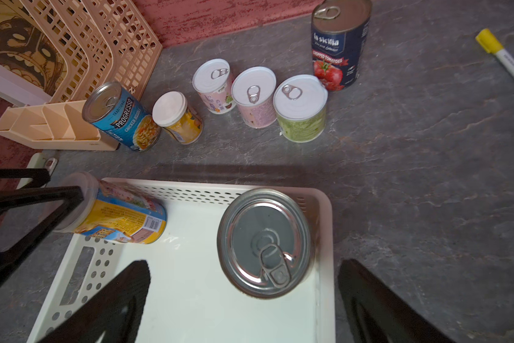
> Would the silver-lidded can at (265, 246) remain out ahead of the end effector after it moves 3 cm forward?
yep
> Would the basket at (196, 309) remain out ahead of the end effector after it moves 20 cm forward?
nope
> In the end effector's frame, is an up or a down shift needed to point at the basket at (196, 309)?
down
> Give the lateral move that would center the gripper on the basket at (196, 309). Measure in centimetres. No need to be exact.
left 6 cm
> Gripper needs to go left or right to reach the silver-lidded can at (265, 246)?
right
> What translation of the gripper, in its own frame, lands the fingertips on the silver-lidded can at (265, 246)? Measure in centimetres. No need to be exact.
right 2 cm, down 6 cm, forward 7 cm
